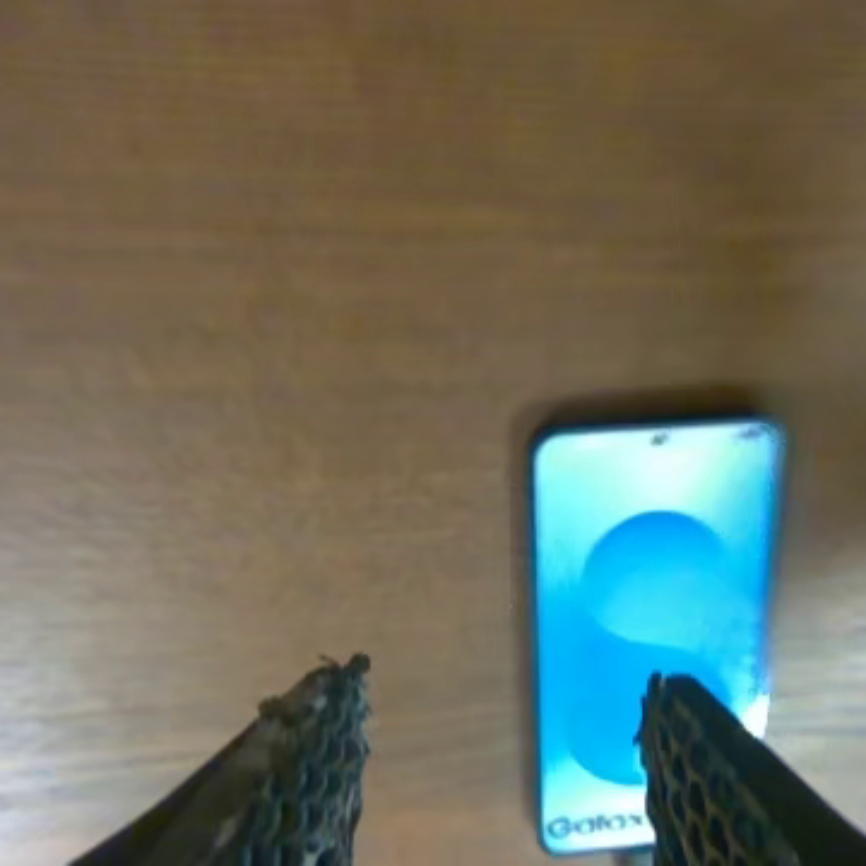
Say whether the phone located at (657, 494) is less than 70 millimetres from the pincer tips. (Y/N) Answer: N.
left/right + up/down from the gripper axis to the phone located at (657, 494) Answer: 41 millimetres right, 43 millimetres down.
